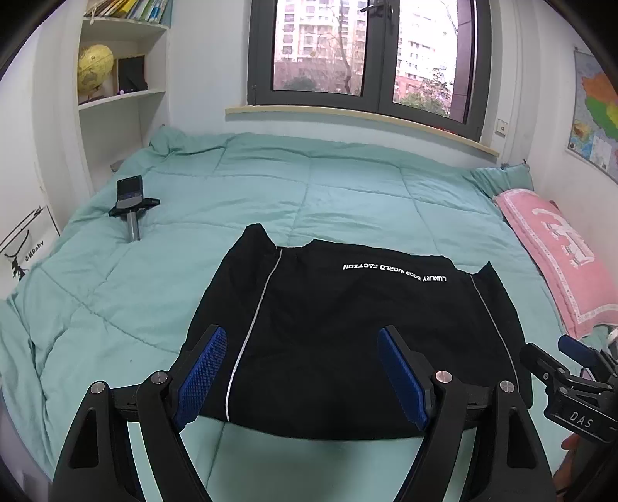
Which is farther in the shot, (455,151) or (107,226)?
(455,151)

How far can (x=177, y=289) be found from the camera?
432 millimetres

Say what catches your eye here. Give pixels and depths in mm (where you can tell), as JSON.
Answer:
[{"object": "black garment", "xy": [348, 328]}, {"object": "globe", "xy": [95, 68]}, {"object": "teal quilt", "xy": [193, 185], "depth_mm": 772}, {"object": "pink pillow", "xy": [560, 255]}, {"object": "small stand", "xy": [131, 205], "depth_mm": 599}]

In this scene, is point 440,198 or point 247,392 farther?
point 440,198

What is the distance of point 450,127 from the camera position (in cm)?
98.5

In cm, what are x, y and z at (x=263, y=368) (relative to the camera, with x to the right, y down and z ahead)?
(-5.5, 14.1, 29.8)

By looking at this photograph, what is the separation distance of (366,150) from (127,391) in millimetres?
1178

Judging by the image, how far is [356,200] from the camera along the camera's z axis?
753 millimetres

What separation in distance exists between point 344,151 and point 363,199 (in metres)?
0.392

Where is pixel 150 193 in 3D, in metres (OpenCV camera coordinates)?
(-0.571, -0.264, 0.722)

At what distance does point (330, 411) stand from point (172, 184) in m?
0.900

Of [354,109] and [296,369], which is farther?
[354,109]

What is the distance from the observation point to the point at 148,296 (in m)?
0.412

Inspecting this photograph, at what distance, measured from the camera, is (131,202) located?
0.597m

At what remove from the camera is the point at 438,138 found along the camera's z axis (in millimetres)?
955

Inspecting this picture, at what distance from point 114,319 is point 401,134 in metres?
1.304

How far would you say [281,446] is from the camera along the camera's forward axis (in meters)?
0.234

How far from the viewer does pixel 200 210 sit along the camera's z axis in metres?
0.641
